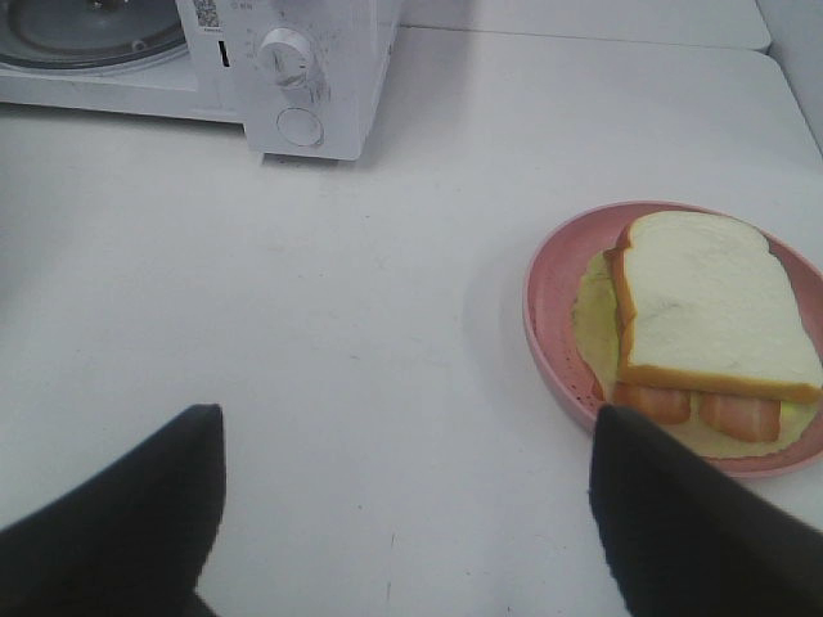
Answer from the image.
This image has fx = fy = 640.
(1) If the round button at (298, 125) were shoved sideways into the sandwich, which side of the round button at (298, 125) would take the hit, right or left, as the camera sees it?
Solution: right
(2) After a horizontal flip of this frame, like a selfie preview, where would the sandwich appear: left or right?
Solution: left
(3) Cutting the print down the middle and keeping only the right piece, would you still have most of the pink plate at (558, 264)?
Solution: yes
